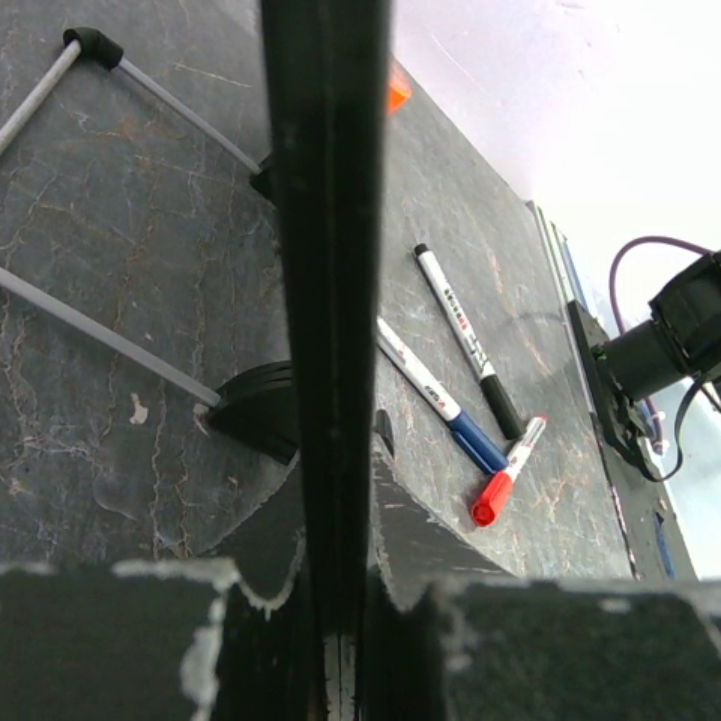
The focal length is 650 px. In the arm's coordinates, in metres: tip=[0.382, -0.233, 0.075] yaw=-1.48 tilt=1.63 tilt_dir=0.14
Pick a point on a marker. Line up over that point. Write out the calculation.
Marker: at (461, 329)
Where the gripper would land: (183, 553)
Error right in the picture: about 0.162 m
Error up in the picture: about 0.212 m
Picture right, in the arm's axes = (cos(yaw), sin(yaw)) = (cos(-1.48), sin(-1.48)) = (0.091, -0.996)
Picture up, in the arm's axes = (-sin(yaw), cos(yaw)) = (0.996, 0.091)
Move = error right * picture right + error up * picture up = 0.162 * (0.091, -0.996) + 0.212 * (0.996, 0.091) = (0.226, -0.142) m
Target = tip + move = (0.382, -0.233) + (0.226, -0.142) = (0.608, -0.375) m
Distance to move = sqrt(0.226^2 + (-0.142)^2) = 0.267 m
Lined up already (within 0.02 m)? 0.267 >= 0.02, so no
